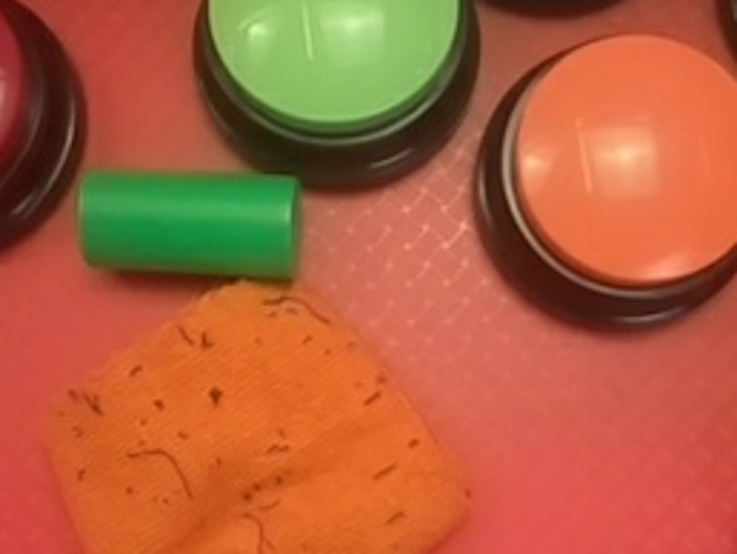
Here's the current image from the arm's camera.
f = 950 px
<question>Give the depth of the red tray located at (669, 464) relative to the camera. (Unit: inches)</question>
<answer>around 11.2 in</answer>
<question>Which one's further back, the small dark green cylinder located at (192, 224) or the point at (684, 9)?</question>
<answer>the point at (684, 9)</answer>
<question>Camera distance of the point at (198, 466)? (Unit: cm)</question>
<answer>around 26.1 cm</answer>
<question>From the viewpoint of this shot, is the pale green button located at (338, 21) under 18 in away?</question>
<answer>yes</answer>
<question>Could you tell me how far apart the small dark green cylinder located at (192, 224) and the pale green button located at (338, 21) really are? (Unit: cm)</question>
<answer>around 7.0 cm</answer>
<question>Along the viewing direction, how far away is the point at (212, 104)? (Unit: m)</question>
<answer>around 0.296 m</answer>
